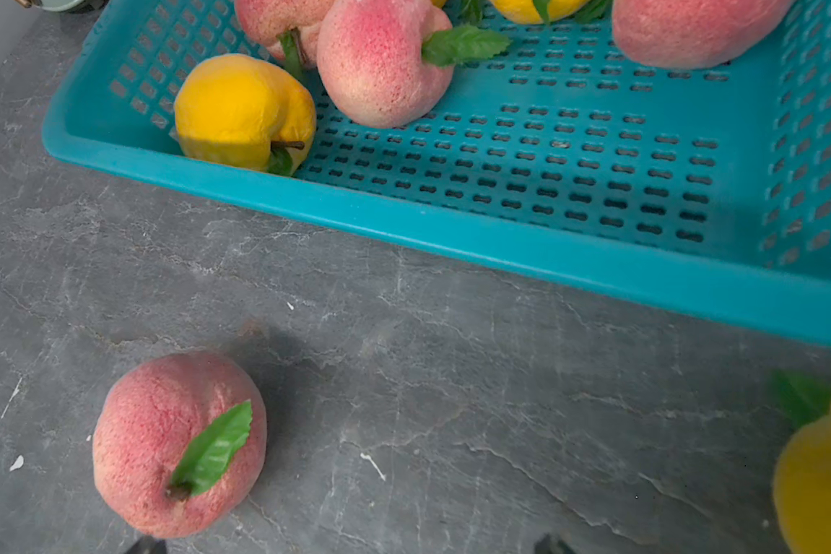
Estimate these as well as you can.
Suppose the right side of the image were blacked out. Would the loose pink peach be hidden?

no

Which way, right or left, should the loose pink peach be pushed, as seen from the camera, to bring it to the middle of the picture?

right

